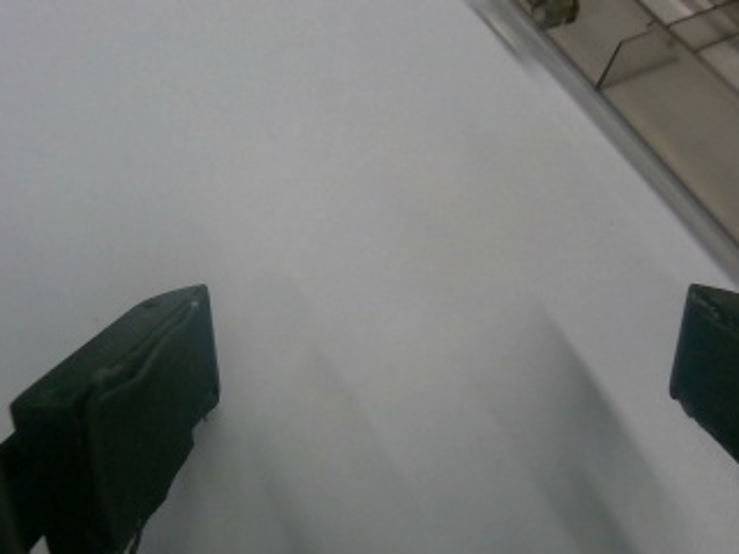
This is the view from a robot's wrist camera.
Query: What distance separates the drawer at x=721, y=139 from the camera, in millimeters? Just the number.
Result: 154
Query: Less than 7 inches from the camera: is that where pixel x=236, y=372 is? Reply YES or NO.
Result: YES
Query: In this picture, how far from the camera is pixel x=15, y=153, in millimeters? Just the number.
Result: 144
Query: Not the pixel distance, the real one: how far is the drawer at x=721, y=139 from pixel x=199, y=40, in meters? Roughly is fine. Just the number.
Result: 0.17
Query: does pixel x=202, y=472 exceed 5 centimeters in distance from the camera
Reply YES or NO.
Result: YES
